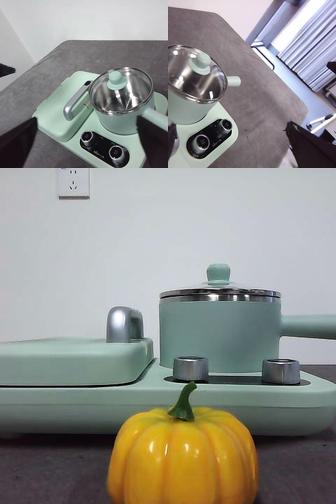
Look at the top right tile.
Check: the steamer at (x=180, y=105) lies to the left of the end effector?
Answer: Yes.
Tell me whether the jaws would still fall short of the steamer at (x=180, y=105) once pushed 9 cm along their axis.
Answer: Yes.
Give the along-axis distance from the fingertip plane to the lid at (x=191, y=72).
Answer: About 0.231 m.
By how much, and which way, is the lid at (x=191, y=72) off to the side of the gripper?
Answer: For the lid at (x=191, y=72): 0.082 m to the left.
